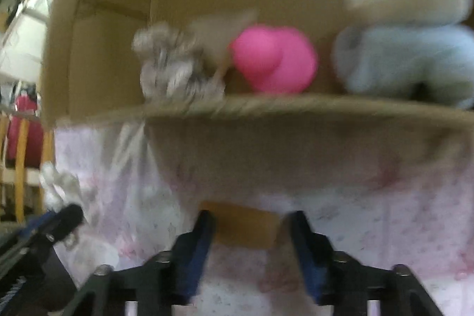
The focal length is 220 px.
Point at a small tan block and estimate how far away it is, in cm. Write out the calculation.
Position in the image: (243, 226)
Endpoints: (236, 246), (242, 205)
Size in pixels = √((242 − 236)² + (246 − 205)²) = 41 px
True size ≈ 2.5 cm
Depth = focal length × true size ÷ size in pixels = 220 × 2.5 ÷ 41 = 13.4 cm
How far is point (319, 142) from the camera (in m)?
0.119
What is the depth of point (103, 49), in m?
0.119
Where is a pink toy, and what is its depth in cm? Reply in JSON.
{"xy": [274, 59], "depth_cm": 10.2}
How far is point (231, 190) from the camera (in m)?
0.134
